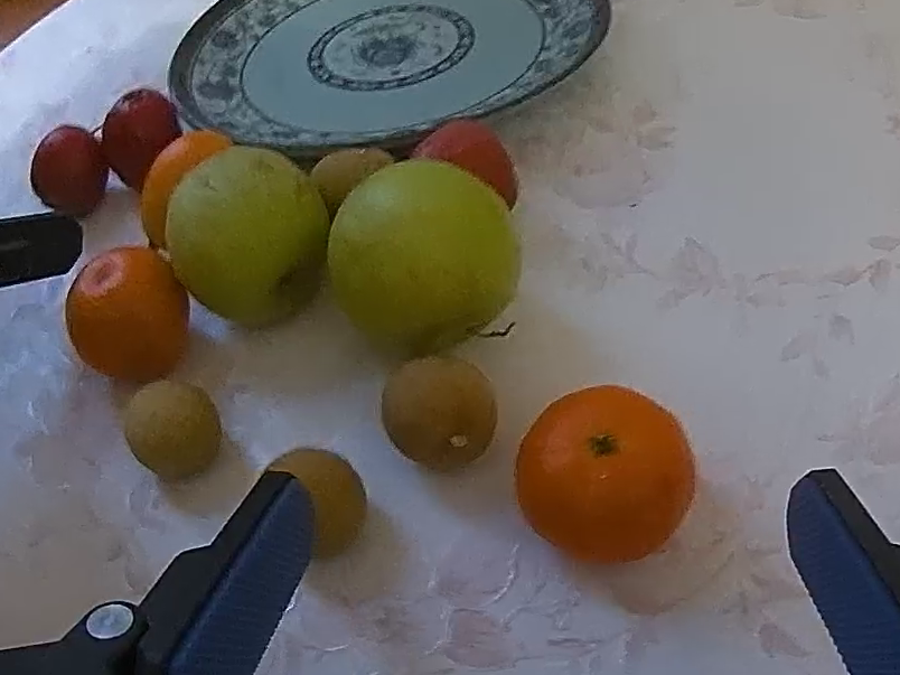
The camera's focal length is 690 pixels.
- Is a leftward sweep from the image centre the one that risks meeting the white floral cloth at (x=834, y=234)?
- No.
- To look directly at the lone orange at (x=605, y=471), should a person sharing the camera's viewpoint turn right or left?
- Right.
